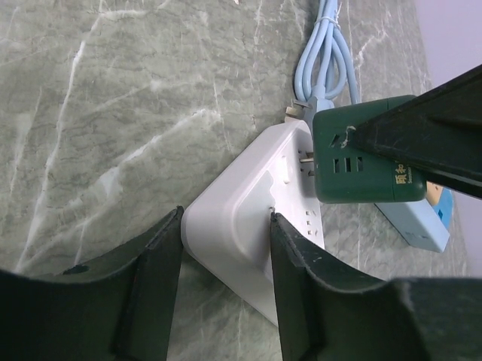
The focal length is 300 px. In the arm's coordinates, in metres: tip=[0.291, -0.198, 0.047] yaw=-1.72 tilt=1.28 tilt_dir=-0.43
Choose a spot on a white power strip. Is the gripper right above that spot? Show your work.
White power strip: at (248, 210)
Spot straight below the gripper: (228, 217)
Error right in the picture ≈ -0.001 m
Error up in the picture ≈ 0.001 m
Picture right, in the arm's axes = (cos(yaw), sin(yaw)) = (cos(-1.72), sin(-1.72)) = (-0.149, -0.989)
Picture up, in the arm's axes = (-sin(yaw), cos(yaw)) = (0.989, -0.149)
Move = error right · picture right + error up · picture up = -0.001 · (-0.149, -0.989) + 0.001 · (0.989, -0.149) = (0.001, 0.001) m
Goal = tip + move = (0.291, -0.198) + (0.001, 0.001) = (0.292, -0.197) m
Distance to move = √(0.001² + 0.001²) = 0.001 m
Lined up (within 0.02 m)? 0.001 < 0.02, so yes
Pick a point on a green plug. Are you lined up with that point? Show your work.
Green plug: at (361, 158)
Spot straight below the gripper: (228, 217)
Error right in the picture ≈ 0.053 m
Error up in the picture ≈ 0.033 m
Picture right, in the arm's axes = (cos(yaw), sin(yaw)) = (cos(-1.72), sin(-1.72)) = (-0.149, -0.989)
Picture up, in the arm's axes = (-sin(yaw), cos(yaw)) = (0.989, -0.149)
Move = error right · picture right + error up · picture up = 0.053 · (-0.149, -0.989) + 0.033 · (0.989, -0.149) = (0.025, -0.057) m
Goal = tip + move = (0.291, -0.198) + (0.025, -0.057) = (0.316, -0.255) m
Distance to move = √(0.025² + (-0.057)²) = 0.062 m
Lined up (within 0.02 m)? 0.062 ≥ 0.02, so no
